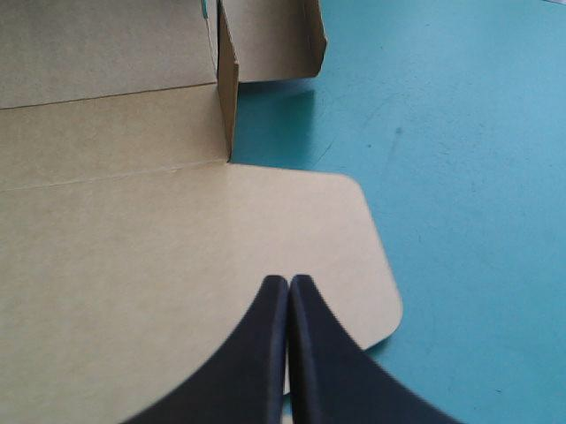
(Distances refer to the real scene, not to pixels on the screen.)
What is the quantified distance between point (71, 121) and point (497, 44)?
0.47m

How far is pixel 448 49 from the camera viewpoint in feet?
1.67

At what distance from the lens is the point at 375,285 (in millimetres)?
296

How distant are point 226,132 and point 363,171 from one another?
121mm

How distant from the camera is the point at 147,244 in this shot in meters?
0.30

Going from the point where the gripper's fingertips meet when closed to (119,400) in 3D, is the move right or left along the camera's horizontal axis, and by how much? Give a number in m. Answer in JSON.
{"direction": "left", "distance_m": 0.089}

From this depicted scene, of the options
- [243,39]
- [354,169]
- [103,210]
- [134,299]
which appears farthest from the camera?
[243,39]

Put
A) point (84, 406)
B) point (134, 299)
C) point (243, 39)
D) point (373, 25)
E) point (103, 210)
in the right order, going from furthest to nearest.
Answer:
point (373, 25) > point (243, 39) > point (103, 210) > point (134, 299) > point (84, 406)

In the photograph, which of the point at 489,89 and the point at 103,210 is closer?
the point at 103,210

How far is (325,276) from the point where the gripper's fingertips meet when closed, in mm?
179

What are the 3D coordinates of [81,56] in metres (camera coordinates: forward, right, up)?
(0.387, -0.176, 0.119)

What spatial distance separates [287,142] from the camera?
386 mm

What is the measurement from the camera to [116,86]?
40.2 centimetres

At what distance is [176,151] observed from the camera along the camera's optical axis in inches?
14.45

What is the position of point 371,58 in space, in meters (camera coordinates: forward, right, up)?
(0.486, 0.099, 0.148)

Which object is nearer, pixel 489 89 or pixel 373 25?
pixel 489 89

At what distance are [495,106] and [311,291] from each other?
407 mm

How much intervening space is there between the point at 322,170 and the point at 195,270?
0.449 ft

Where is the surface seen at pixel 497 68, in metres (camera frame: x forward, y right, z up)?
(0.488, 0.238, 0.137)

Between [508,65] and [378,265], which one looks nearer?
[378,265]

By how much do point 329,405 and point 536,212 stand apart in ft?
1.14

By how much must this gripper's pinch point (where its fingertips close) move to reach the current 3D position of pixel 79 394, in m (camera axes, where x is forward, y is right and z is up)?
(0.115, -0.111, -0.077)

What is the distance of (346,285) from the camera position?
0.29 metres

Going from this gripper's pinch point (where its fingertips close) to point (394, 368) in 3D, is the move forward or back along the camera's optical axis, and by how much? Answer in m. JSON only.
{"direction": "forward", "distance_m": 0.138}

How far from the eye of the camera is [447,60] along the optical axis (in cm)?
49.3

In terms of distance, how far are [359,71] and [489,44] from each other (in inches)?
6.96

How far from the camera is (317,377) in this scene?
72 mm
